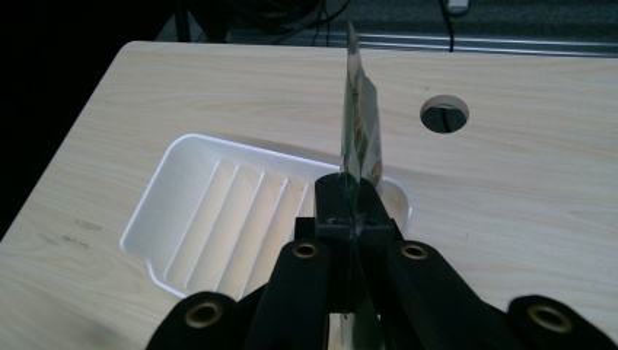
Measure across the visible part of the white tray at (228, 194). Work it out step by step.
Actual size ≈ 15.4 cm
Edge pixels: (179, 296), (258, 148)
Apparent size = √((258 - 179)² + (296 - 148)²) = 168 px
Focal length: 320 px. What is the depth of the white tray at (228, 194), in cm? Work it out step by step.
Depth = focal length × actual size / apparent size = 320 × 15.4 / 168 = 29.3 cm
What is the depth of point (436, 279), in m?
0.061
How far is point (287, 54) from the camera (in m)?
0.435
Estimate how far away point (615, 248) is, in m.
0.254
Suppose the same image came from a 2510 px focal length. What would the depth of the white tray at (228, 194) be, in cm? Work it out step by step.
Depth = focal length × actual size / apparent size = 2510 × 15.4 / 168 = 230.1 cm
